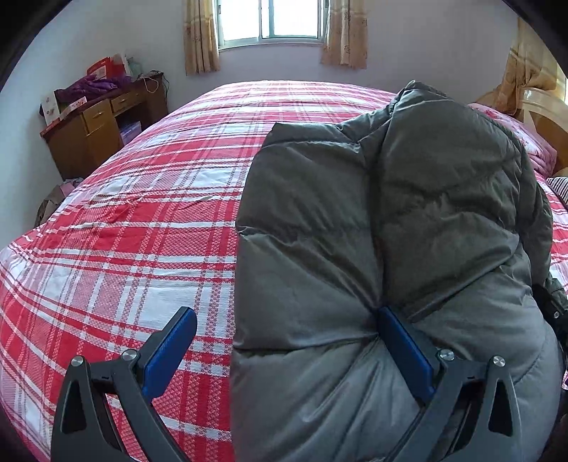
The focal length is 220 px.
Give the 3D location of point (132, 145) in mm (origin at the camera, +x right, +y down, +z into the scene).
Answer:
(-362, -235, 386)

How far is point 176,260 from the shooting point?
0.17 meters

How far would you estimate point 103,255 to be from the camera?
0.554ft

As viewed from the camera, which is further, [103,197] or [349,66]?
[349,66]

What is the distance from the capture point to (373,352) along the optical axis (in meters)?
0.09

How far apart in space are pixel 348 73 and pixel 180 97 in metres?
1.65

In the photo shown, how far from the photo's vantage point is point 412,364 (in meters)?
0.07

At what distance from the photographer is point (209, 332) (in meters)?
0.13

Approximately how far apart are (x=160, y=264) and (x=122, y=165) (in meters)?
0.29

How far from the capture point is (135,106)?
4.311ft

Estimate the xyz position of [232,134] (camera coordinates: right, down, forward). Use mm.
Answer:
(-93, -193, 340)

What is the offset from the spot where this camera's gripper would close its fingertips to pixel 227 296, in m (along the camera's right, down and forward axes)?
(-0.042, 0.003, 0.022)

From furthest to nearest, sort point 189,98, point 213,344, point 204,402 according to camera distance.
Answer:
point 189,98 → point 213,344 → point 204,402

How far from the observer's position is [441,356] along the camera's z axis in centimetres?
6.0

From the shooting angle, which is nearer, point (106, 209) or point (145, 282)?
point (145, 282)

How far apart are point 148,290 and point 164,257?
3.4 centimetres

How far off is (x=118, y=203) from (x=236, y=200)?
0.17 meters

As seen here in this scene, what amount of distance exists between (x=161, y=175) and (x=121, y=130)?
1.68m

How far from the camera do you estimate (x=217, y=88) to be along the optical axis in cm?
89.7

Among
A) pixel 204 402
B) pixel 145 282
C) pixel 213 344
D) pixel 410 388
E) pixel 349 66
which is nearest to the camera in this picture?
pixel 410 388

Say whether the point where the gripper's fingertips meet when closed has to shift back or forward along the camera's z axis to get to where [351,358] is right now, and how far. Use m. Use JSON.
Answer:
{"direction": "back", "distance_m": 0.041}

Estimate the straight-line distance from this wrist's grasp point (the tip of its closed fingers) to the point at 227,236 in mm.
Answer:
89

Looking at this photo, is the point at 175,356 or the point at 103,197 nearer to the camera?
the point at 175,356

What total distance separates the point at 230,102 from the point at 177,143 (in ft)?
1.09

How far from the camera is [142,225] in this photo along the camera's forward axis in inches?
7.75

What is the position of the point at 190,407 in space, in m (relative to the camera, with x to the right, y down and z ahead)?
(-0.060, 0.101, 0.100)

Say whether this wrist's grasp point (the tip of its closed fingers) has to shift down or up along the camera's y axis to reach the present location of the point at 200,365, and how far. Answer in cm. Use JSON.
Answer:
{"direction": "down", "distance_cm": 4.3}
